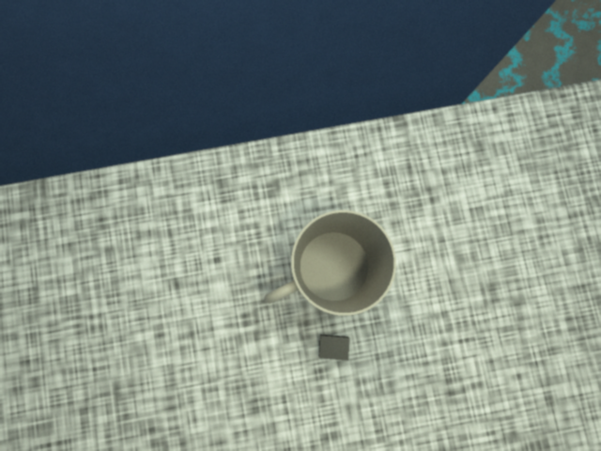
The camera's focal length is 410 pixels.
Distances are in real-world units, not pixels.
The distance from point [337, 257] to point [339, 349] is 95 millimeters.
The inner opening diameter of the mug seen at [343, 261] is 86 millimeters.
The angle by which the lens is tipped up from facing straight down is 8°.
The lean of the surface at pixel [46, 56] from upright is 0°.
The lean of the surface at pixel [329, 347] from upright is 90°.
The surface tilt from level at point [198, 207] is 0°.
